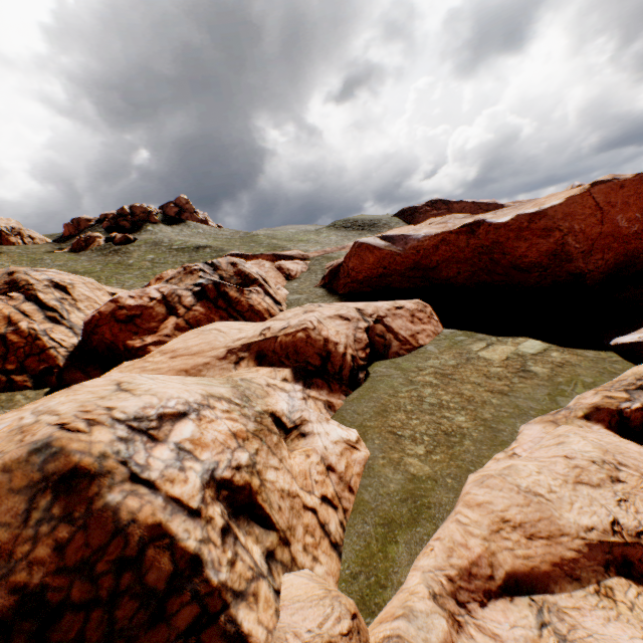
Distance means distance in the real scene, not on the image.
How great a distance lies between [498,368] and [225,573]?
1784 cm

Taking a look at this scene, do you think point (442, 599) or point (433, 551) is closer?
point (442, 599)

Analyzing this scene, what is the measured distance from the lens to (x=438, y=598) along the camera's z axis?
7262mm

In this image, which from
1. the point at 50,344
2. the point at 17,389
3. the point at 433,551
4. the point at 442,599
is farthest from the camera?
the point at 50,344

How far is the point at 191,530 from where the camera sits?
6258 mm

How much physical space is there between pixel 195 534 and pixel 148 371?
45.2ft

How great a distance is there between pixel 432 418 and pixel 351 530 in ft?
22.1

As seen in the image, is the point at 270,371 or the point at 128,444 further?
the point at 270,371

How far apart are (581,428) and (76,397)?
16639 mm

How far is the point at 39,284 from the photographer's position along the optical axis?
2520 cm

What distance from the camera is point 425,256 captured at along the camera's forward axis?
30.6m

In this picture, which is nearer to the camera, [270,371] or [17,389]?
[270,371]

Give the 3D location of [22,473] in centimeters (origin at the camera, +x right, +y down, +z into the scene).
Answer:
(-535, 272, 575)

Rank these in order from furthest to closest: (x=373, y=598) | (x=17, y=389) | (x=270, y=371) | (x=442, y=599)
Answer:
(x=17, y=389) > (x=270, y=371) > (x=373, y=598) > (x=442, y=599)

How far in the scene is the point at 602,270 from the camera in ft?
90.8

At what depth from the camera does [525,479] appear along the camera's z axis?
9156 millimetres

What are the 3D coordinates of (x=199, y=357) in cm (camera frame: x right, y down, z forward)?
(-710, 207, 1870)

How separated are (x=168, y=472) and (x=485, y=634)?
24.8 ft

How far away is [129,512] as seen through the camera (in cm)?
593

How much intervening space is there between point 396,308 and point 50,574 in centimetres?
2181

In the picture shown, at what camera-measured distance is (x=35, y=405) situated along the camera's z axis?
27.5 ft

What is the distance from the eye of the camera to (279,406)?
44.3 ft

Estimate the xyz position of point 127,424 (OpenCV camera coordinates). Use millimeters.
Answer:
(-4337, 2297, 7172)
